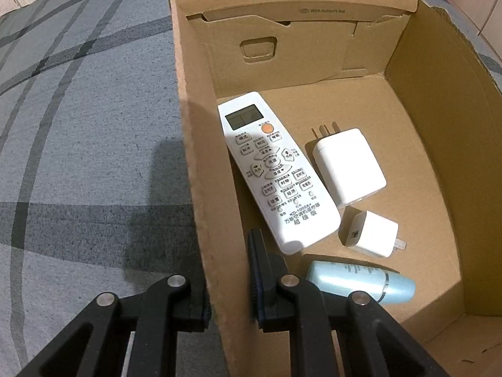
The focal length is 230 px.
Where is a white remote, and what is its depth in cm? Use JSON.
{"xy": [300, 212], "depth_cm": 14.6}
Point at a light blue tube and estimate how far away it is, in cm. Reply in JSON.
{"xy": [388, 287], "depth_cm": 11.7}
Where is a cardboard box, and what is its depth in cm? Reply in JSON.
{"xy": [352, 53], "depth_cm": 17.9}
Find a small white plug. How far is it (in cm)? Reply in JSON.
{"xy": [371, 235], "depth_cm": 13.1}
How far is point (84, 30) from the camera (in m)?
0.31
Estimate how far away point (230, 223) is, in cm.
8.8
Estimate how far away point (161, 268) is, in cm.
16.1
